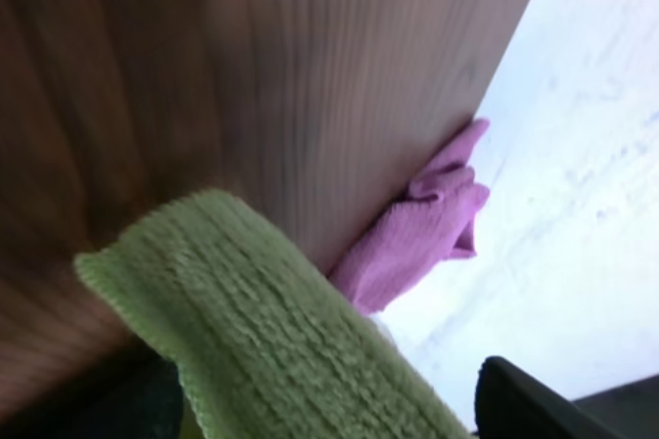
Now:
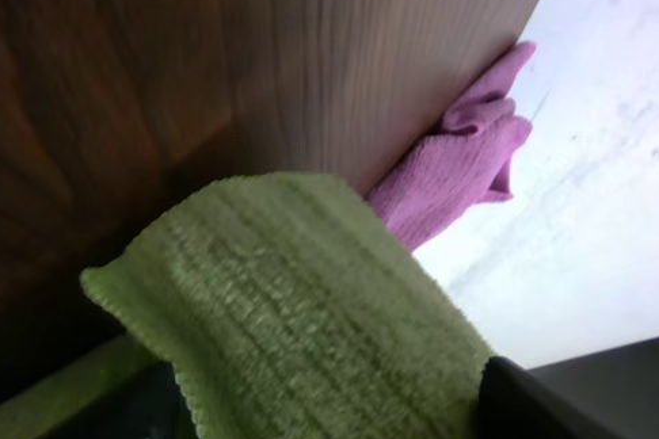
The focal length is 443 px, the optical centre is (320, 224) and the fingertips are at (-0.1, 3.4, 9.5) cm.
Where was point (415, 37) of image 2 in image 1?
[381, 108]
